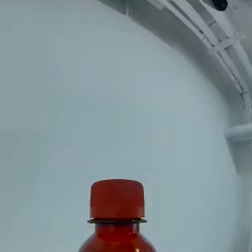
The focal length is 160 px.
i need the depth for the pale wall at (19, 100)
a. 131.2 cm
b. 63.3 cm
b
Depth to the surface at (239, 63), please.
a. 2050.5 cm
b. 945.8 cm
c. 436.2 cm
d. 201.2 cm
d
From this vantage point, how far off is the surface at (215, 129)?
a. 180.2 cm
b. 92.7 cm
a
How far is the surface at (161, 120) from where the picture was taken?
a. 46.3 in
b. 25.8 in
a
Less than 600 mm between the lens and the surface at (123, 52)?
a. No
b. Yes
a
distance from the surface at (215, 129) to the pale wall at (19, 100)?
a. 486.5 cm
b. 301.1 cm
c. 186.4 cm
c
